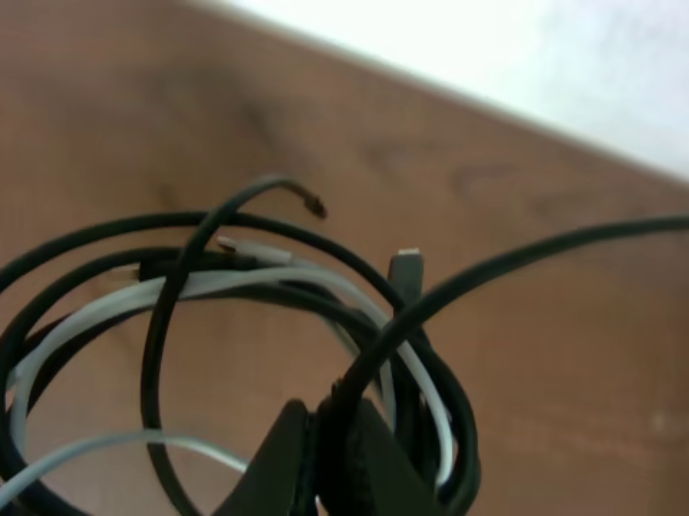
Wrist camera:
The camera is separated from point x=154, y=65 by 36cm.
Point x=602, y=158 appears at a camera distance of 56cm.
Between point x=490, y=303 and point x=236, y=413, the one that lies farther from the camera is point x=490, y=303.
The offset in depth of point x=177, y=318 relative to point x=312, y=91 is -9cm.
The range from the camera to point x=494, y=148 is 49cm.
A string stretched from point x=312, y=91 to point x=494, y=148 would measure 20cm.
